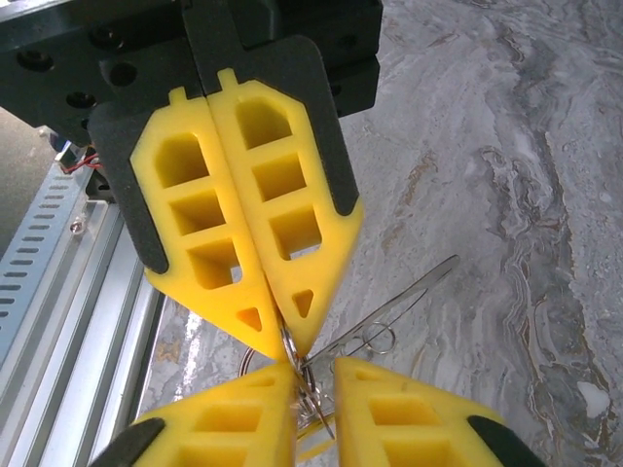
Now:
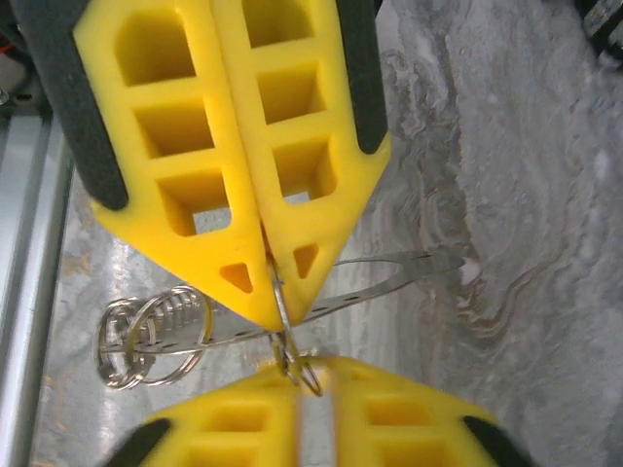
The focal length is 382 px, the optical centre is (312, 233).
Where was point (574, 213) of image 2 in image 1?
out of view
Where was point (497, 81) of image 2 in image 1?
[610, 178]
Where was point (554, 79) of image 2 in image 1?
out of view
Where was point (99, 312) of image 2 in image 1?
hidden
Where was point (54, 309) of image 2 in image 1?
[142, 397]
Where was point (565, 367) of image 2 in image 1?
out of view
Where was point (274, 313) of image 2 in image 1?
moved
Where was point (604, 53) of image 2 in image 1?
out of view
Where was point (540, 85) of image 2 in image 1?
out of view
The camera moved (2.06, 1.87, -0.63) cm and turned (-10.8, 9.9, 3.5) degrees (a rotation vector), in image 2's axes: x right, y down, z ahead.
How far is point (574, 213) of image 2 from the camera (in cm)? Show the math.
Match in image 1: out of view, so can't triangulate
Estimated depth ≈ 32.0 cm
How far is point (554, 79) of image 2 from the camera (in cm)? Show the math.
Match in image 1: out of view, so can't triangulate
Estimated depth ≈ 37.9 cm
